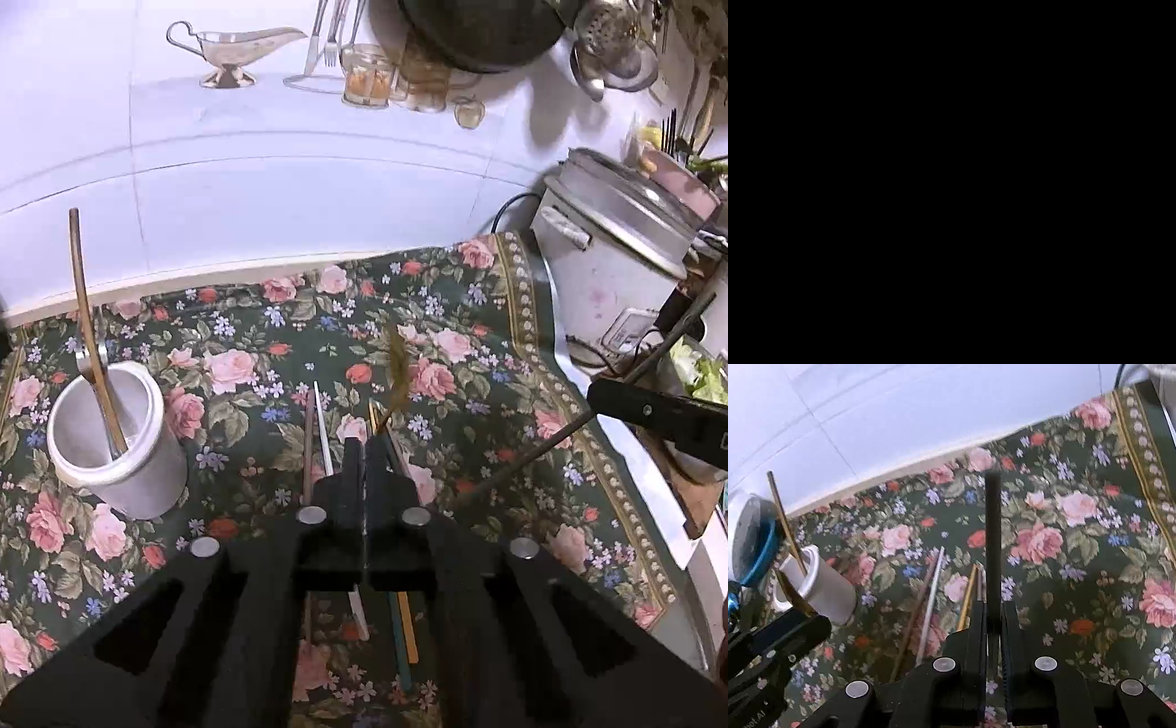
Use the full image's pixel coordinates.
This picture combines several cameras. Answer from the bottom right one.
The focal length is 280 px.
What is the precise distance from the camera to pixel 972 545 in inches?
13.88

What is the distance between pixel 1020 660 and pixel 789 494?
0.599 metres

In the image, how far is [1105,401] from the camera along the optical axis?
272 mm

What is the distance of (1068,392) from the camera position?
33.6 centimetres

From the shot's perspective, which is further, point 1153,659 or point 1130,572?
point 1130,572

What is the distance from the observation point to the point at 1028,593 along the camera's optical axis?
0.919 ft

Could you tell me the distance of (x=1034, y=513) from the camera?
34.5 centimetres

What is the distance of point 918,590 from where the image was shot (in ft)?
1.133

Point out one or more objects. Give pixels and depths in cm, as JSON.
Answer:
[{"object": "dark chopstick", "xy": [993, 533], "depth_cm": 9.0}]

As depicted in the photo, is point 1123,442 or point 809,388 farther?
point 809,388

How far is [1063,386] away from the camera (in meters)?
0.331

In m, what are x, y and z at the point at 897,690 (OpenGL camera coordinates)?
(-0.017, -0.043, -0.073)

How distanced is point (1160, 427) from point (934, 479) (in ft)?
1.131

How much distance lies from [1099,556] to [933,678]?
0.263 m

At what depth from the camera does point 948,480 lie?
0.442 meters

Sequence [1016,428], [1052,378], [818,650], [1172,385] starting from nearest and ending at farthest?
[1172,385] → [1052,378] → [818,650] → [1016,428]

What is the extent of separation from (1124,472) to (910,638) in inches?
13.05

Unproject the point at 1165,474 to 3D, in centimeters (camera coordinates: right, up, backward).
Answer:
(24.8, 8.5, -24.4)
